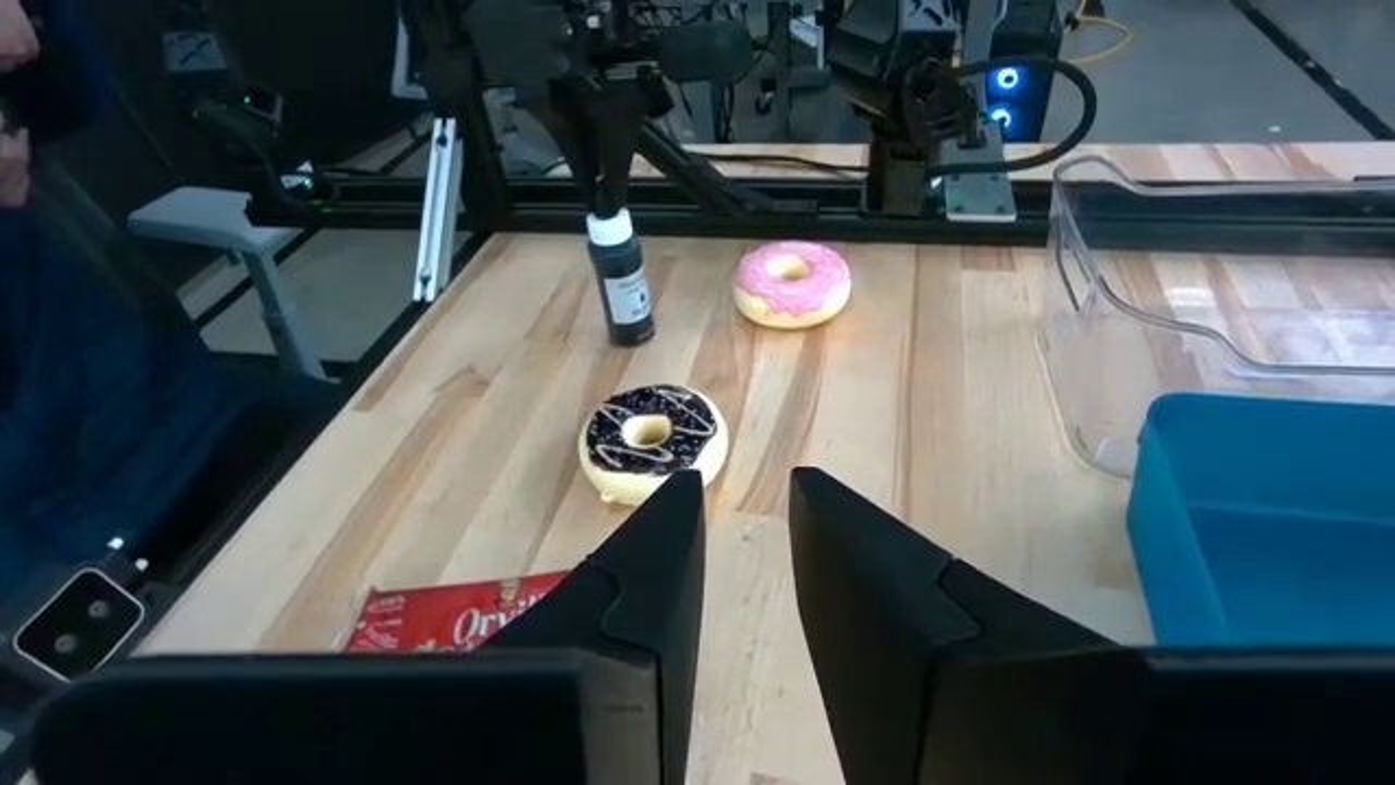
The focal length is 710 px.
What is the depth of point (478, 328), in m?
0.536
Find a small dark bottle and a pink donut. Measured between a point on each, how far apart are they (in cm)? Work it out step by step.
Small dark bottle: pixel (613, 243), depth ≈ 44.9 cm
Pink donut: pixel (796, 291), depth ≈ 48.4 cm
Difference in the image plane ≈ 12.3 cm
Depth difference = 48.4 - 44.9 = 3.5 cm
Distance = √(difference in the image plane² + depth difference²) = √(12.3² + 3.5²) = 12.8 cm
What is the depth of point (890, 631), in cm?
6.9
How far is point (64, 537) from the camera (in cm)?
38.9
